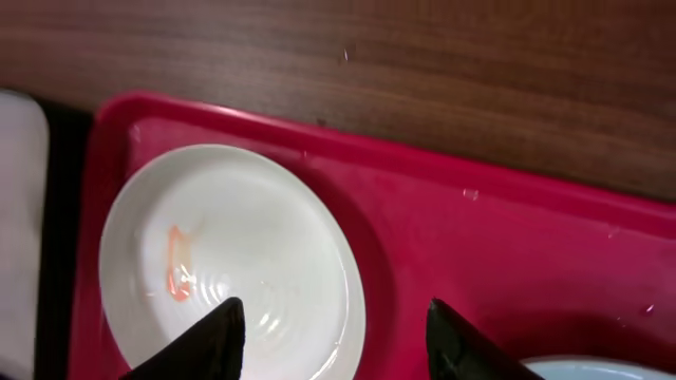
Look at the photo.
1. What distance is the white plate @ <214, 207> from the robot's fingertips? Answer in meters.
0.148
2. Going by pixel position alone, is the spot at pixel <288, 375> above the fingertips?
no
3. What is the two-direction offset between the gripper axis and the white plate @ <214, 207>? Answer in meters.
0.078 to the left, then 0.031 down
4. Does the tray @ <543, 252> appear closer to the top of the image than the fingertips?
yes
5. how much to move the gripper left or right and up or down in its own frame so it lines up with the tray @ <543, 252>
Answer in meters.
0.104 to the right, then 0.029 down
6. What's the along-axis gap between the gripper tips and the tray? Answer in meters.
0.071
